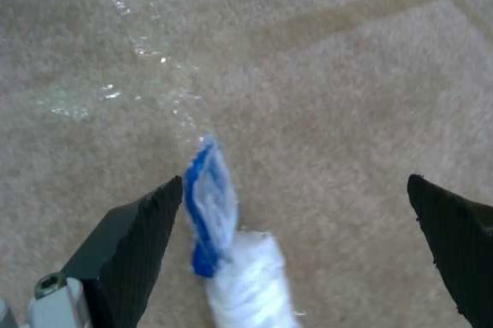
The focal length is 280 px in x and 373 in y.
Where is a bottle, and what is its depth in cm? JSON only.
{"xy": [239, 273], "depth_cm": 20.2}
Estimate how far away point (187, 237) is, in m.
0.242
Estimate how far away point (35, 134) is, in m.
0.244
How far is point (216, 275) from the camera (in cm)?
20.4
